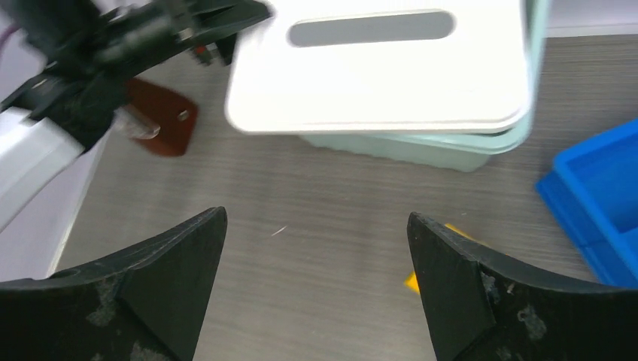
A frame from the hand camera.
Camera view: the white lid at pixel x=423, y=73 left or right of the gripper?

right

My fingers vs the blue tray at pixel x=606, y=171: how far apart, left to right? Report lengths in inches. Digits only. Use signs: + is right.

13.4

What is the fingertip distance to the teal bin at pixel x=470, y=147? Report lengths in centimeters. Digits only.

20.8

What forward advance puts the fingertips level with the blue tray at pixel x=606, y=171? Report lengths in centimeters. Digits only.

17.1

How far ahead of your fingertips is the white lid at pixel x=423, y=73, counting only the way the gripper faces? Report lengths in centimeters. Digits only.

19.9

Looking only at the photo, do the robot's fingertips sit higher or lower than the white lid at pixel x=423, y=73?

lower

